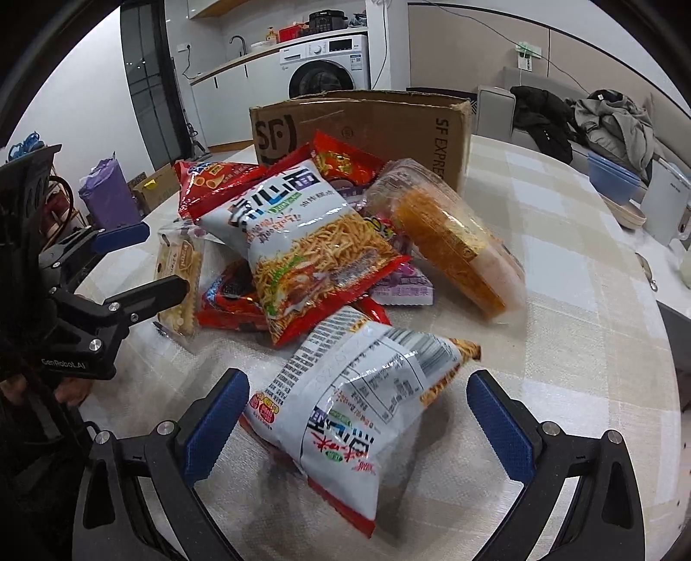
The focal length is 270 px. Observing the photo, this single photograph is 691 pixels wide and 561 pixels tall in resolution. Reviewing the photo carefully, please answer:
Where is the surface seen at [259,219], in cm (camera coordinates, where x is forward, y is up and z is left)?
(14.1, 4.6, 5.6)

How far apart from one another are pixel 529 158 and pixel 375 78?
1649 millimetres

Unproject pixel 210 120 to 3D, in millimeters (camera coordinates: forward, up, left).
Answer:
(2071, 1950, 1595)

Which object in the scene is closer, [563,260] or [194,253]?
[194,253]

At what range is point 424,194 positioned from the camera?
5.81 inches

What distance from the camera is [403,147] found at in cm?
18.8

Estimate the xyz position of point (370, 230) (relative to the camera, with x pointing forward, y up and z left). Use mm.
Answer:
(154, 41, -8)

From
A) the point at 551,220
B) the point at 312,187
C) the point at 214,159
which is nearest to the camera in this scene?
the point at 312,187

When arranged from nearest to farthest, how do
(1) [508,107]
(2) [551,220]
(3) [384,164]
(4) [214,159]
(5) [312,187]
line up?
(5) [312,187] → (3) [384,164] → (2) [551,220] → (1) [508,107] → (4) [214,159]

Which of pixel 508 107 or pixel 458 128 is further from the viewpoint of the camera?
pixel 508 107

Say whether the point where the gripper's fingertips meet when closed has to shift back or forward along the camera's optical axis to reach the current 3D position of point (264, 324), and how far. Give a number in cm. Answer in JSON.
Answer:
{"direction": "forward", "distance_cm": 4.0}

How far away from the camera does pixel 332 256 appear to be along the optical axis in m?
0.144

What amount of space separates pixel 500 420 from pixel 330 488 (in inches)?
2.76

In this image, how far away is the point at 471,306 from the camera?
0.187 metres

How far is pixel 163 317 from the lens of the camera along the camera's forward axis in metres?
0.166

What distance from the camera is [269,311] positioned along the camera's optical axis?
0.465 ft

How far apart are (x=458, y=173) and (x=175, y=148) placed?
127.74 inches

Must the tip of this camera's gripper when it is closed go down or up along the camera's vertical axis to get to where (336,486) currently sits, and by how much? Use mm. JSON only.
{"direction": "down", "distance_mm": 37}

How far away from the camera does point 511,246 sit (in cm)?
23.0

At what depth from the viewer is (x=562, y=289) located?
19.0cm

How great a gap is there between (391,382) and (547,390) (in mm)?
122

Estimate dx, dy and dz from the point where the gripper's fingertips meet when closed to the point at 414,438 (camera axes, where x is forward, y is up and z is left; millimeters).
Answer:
(1, -40, -31)

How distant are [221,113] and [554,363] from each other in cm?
311.4

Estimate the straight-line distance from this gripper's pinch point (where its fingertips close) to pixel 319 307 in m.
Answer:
0.042

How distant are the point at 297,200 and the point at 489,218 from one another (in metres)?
0.220

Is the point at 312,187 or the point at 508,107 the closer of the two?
the point at 312,187

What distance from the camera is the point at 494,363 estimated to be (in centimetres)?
15.5
